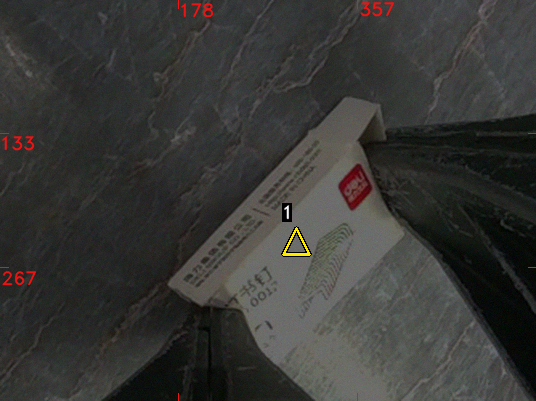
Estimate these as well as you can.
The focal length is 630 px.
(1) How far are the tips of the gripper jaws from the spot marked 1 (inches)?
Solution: About 1.1 inches
